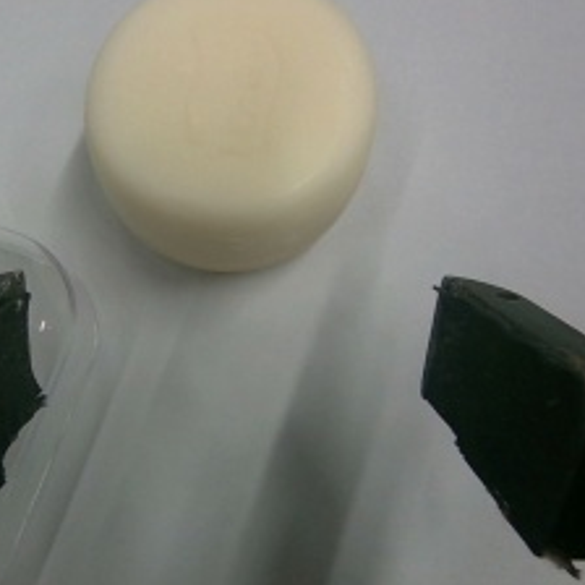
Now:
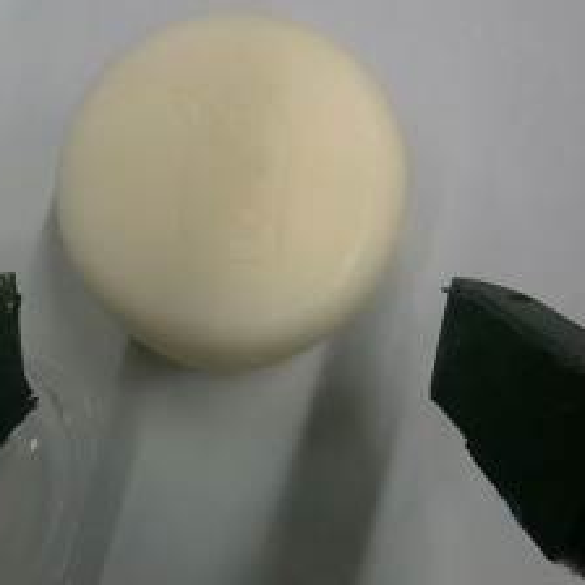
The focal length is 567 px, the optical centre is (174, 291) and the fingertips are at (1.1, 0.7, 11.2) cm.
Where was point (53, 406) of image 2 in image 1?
[68, 297]
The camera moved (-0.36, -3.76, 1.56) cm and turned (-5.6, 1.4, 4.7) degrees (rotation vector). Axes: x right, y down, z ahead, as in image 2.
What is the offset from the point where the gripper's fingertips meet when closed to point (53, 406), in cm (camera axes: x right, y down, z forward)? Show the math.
Same point in image 1: (68, 297)
Lens distortion: small
Corrected for the turn = (68, 297) rotated by (5.6, -1.4, -4.7) degrees = (52, 251)
Shift in y = 251 - 406 = -155 px
Pixels from centre = 251 - 291 = -40 px
Depth = (focal length * move down - pixels from centre * move ahead) / shift = (567 * (-3.76) - (-40) * 1.56) / (-155) = (-2131.92 - (-62.4)) / (-155) = -2069.52 / (-155) = 13.4 cm
Right of the camera = (x - centre x) * depth / focal length = (53 - 174) * 13.4 / 567 = -2.9 cm
Down from the camera = (y - centre y) * depth / focal length = (406 - 291) * 13.4 / 567 = 2.7 cm
Offset = (right, down, depth) - fingertips = (-2.9, 2.7, 13.4) - (1.1, 0.7, 11.2) = (-4.0, 2.0, 2.2) cm
Between the fingers? no
